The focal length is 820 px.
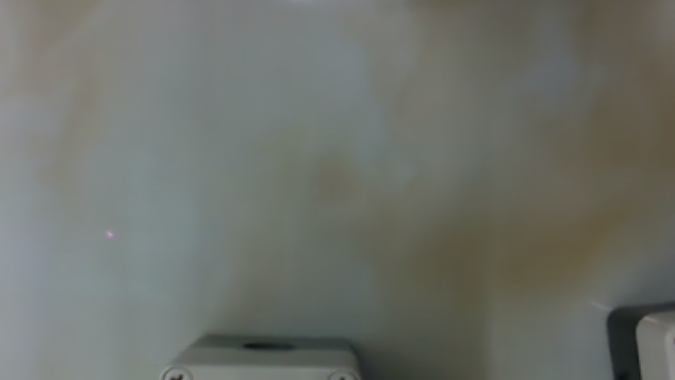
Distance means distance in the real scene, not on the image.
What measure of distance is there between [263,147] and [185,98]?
4.3 cm

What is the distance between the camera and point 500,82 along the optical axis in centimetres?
38.3

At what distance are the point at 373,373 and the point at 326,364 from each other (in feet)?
0.27

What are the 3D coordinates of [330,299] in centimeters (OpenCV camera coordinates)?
(-0.3, 5.1, 37.6)

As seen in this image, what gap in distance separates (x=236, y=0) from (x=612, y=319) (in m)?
0.22

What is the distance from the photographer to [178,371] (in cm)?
29.1

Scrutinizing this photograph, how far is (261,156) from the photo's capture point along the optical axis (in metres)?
0.38

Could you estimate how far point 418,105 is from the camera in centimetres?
38.2

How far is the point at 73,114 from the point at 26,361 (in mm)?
118

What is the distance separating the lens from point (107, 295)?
14.73 inches

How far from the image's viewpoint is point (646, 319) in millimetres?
329

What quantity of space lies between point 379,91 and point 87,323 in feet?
0.57

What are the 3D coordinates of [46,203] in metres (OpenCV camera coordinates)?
(-0.137, 0.006, 0.376)

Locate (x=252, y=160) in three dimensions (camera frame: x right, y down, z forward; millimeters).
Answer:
(-40, -14, 379)

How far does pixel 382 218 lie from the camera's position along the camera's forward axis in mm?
378

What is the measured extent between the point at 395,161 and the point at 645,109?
11.3 cm

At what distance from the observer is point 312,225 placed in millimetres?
378

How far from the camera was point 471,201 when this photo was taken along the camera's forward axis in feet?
1.24
